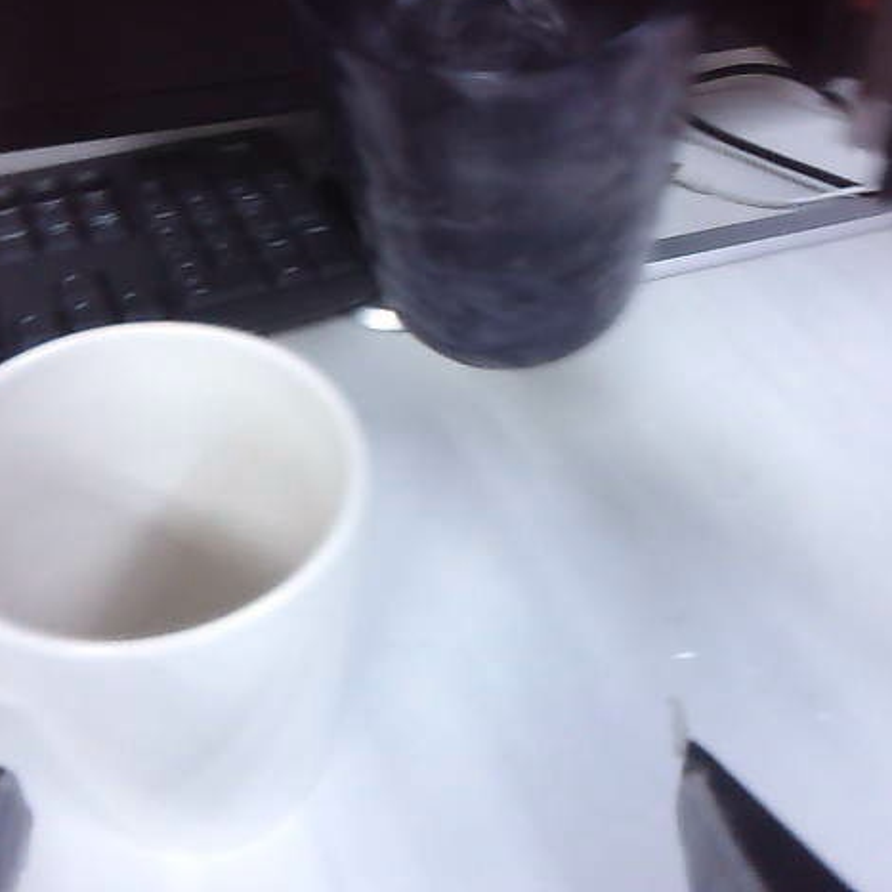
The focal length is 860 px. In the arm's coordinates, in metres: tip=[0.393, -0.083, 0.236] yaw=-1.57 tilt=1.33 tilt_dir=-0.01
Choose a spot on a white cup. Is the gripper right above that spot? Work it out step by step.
White cup: at (134, 551)
Going straight down, the gripper lands: below the picture
Gap right in the picture: about -0.065 m
Gap up in the picture: about 0.103 m
Picture right, in the arm's axes = (cos(yaw), sin(yaw)) = (cos(-1.57), sin(-1.57)) = (0.001, -1.000)
Picture up, in the arm's axes = (-sin(yaw), cos(yaw)) = (1.000, 0.001)
Move = gap right * picture right + gap up * picture up = -0.065 * (0.001, -1.000) + 0.103 * (1.000, 0.001) = (0.103, 0.065) m
Goal = tip + move = (0.393, -0.083) + (0.103, 0.065) = (0.496, -0.018) m
Length of the move = sqrt(0.103^2 + 0.065^2) = 0.122 m
Lined up (within 0.02 m)? 0.122 >= 0.02, so no
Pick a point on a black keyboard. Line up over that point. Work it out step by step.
Black keyboard: at (50, 262)
Going straight down, the gripper lands: below the picture
Gap right in the picture: about -0.140 m
Gap up in the picture: about 0.255 m
Picture right, in the arm's axes = (cos(yaw), sin(yaw)) = (cos(-1.57), sin(-1.57)) = (0.001, -1.000)
Picture up, in the arm's axes = (-sin(yaw), cos(yaw)) = (1.000, 0.001)
Move = gap right * picture right + gap up * picture up = -0.140 * (0.001, -1.000) + 0.255 * (1.000, 0.001) = (0.255, 0.140) m
Goal = tip + move = (0.393, -0.083) + (0.255, 0.140) = (0.648, 0.057) m
Length of the move = sqrt(0.255^2 + 0.140^2) = 0.291 m
Lined up already (within 0.02 m)? 0.291 >= 0.02, so no
